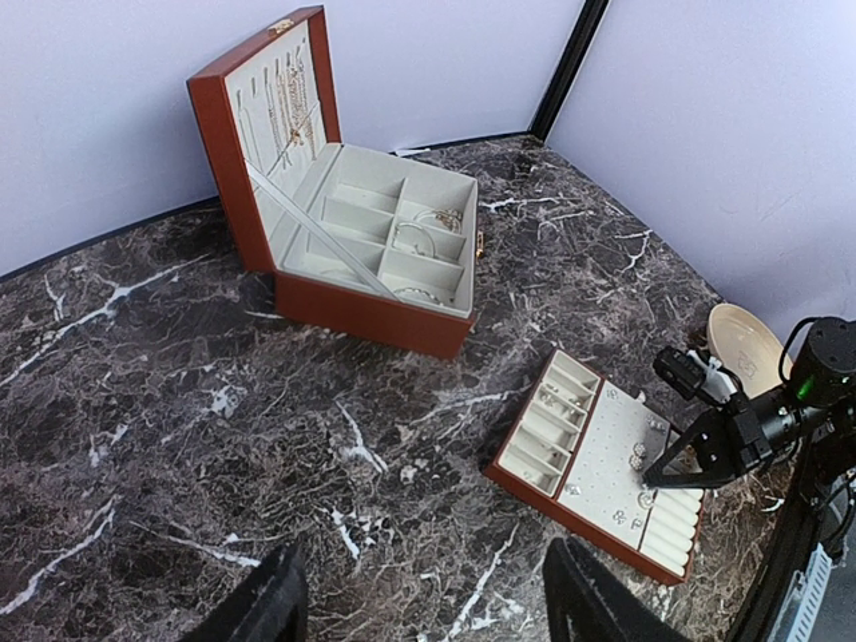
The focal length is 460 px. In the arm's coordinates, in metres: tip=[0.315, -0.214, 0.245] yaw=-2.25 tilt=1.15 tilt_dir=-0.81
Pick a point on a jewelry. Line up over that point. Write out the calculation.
Jewelry: pixel (408, 226)
Going straight down, the gripper lands at: (336, 623)
Error right in the image ≈ 0.040 m
Error up in the image ≈ 0.380 m
Image right, in the arm's axes = (cos(yaw), sin(yaw)) = (cos(-2.25), sin(-2.25)) = (-0.628, -0.778)
Image up, in the arm's axes = (-sin(yaw), cos(yaw)) = (0.778, -0.628)
Move = error right × image right + error up × image up = 0.040 × (-0.628, -0.778) + 0.380 × (0.778, -0.628) = (0.271, -0.270) m
Goal = tip + move = (0.315, -0.214) + (0.271, -0.270) = (0.586, -0.484) m
Distance to move = √(0.271² + (-0.270)²) = 0.383 m
Lined up to begin with (within 0.02 m)? 0.383 ≥ 0.02, so no
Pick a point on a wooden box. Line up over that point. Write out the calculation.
Wooden box: pixel (361, 233)
Going straight down, the gripper lands at: (336, 623)
Error right in the image ≈ -0.008 m (as if seen from straight overhead; perspective puts the point's pixel right of the landing spot)
Error up in the image ≈ 0.386 m
Image right, in the arm's axes = (cos(yaw), sin(yaw)) = (cos(-2.25), sin(-2.25)) = (-0.628, -0.778)
Image up, in the arm's axes = (-sin(yaw), cos(yaw)) = (0.778, -0.628)
Move = error right × image right + error up × image up = -0.008 × (-0.628, -0.778) + 0.386 × (0.778, -0.628) = (0.305, -0.236) m
Goal = tip + move = (0.315, -0.214) + (0.305, -0.236) = (0.620, -0.450) m
Distance to move = √(0.305² + (-0.236)²) = 0.386 m
Lined up to begin with (within 0.02 m)? 0.386 ≥ 0.02, so no
